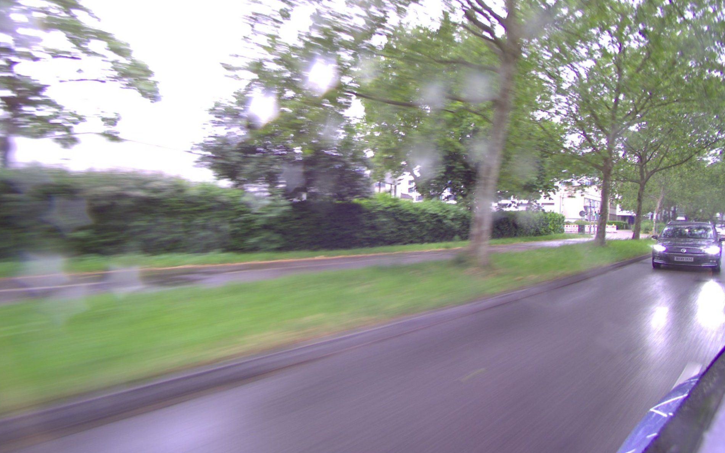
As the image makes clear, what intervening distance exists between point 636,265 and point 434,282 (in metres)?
9.56

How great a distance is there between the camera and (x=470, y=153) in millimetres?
26546

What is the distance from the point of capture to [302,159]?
642 inches

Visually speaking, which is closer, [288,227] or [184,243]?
[184,243]

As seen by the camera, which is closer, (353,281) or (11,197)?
(353,281)

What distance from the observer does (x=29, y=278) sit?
27.8 ft

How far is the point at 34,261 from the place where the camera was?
953cm

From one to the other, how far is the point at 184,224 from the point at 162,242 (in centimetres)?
99

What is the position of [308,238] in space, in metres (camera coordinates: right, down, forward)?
(-2.54, 0.52, 17.75)

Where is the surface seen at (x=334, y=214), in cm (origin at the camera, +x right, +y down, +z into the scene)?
(-138, -60, 1868)

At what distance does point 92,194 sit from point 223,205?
4.33m

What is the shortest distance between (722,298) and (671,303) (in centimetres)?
142

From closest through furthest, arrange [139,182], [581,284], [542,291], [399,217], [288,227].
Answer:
[542,291] < [581,284] < [139,182] < [288,227] < [399,217]

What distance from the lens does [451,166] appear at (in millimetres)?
30705

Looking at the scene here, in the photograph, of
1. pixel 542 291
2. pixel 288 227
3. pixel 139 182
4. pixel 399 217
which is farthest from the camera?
pixel 399 217

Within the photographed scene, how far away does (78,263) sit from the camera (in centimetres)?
969

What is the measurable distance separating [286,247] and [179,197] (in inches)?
194

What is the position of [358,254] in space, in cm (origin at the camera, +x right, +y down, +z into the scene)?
(-15, 110, 1535)

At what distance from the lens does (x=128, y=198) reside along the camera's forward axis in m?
12.1

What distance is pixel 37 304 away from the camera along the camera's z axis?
5.46 m

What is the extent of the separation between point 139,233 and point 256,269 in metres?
4.92

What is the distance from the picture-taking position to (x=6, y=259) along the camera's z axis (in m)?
10.2

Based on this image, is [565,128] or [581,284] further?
[565,128]
